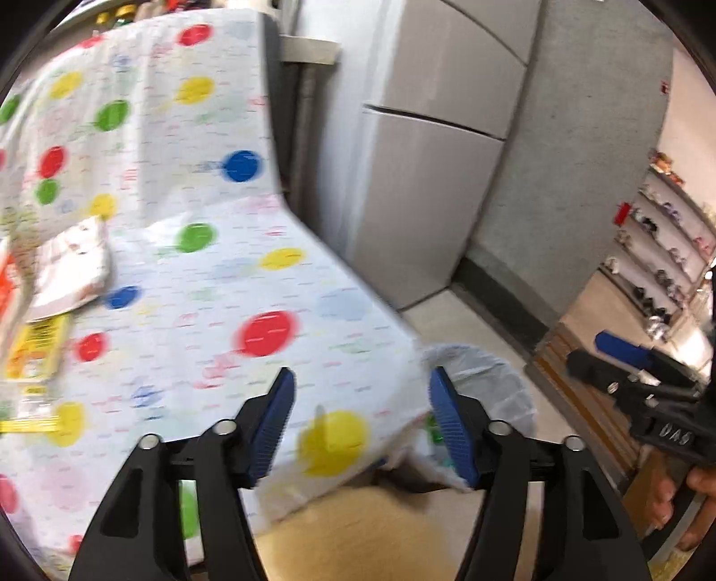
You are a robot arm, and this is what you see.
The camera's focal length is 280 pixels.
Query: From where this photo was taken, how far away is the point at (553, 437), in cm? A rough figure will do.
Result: roughly 65 cm
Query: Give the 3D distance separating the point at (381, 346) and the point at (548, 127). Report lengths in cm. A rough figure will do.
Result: roughly 88 cm
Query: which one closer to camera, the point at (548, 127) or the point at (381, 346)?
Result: the point at (381, 346)
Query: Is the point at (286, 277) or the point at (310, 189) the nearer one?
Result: the point at (286, 277)
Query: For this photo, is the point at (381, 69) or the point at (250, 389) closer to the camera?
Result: the point at (250, 389)
